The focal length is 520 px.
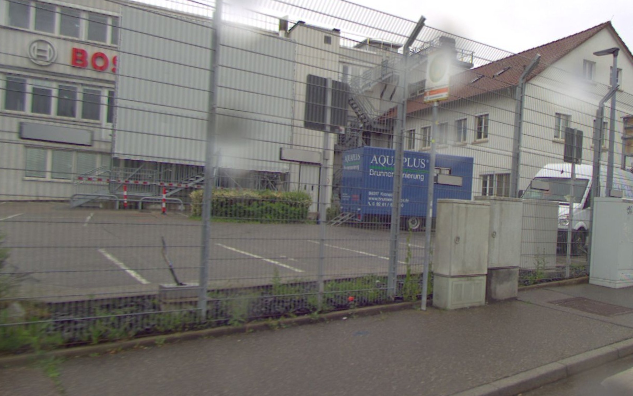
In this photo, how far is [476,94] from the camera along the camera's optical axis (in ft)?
24.0

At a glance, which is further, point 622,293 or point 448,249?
point 622,293

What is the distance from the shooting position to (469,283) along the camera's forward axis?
6.76 metres

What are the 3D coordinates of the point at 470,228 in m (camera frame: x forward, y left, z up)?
(6.76, -2.06, -0.39)

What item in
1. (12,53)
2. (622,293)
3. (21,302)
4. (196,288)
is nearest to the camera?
(12,53)

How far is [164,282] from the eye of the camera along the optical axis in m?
5.65

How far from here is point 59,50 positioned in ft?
14.8

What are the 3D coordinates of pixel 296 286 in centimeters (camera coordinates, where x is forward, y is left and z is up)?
(641, 24, -105)

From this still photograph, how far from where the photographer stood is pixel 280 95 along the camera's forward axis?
218 inches

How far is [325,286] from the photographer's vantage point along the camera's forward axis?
6523mm

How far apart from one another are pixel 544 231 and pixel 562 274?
0.84 m

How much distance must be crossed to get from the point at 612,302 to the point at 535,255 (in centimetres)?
154

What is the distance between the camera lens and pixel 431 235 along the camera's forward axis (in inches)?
271

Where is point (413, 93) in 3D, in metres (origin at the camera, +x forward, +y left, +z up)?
(6.59, -1.25, 1.29)

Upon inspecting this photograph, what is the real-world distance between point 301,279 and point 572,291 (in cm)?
443

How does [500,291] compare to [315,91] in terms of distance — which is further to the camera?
[500,291]

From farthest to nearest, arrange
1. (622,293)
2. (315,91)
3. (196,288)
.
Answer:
1. (622,293)
2. (315,91)
3. (196,288)

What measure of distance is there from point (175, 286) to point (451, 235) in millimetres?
3429

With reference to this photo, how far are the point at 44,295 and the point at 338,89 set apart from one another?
11.8 feet

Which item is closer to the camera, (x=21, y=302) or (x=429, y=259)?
(x=21, y=302)

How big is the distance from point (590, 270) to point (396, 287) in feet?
15.3

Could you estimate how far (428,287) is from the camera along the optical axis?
6.91 meters

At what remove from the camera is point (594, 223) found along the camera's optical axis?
9204mm
